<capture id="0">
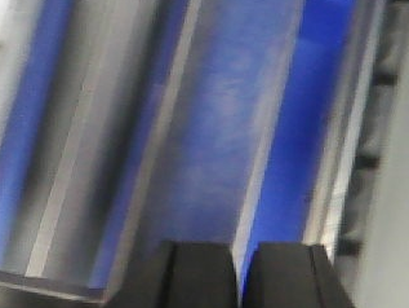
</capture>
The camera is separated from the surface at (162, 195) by 8.5 in.
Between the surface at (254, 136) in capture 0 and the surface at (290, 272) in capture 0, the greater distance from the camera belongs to the surface at (254, 136) in capture 0.
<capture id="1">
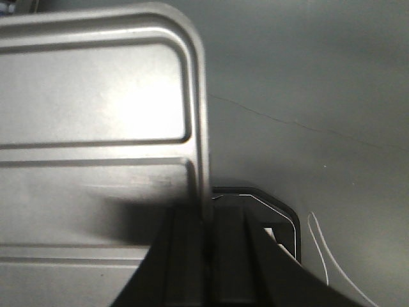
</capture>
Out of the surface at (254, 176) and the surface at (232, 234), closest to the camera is the surface at (232, 234).
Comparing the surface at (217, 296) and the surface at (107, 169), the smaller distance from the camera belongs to the surface at (217, 296).
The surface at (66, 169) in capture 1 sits 5.1 in from the camera.
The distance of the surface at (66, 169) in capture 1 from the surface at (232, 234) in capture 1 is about 2.9 in.
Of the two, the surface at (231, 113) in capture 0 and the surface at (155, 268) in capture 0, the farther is the surface at (231, 113) in capture 0.
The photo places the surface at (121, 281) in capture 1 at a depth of 5.4 in.
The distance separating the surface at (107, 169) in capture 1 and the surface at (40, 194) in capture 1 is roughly 1.2 in.
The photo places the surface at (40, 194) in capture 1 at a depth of 5.2 in.
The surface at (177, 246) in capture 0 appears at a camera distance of 4.4 in.
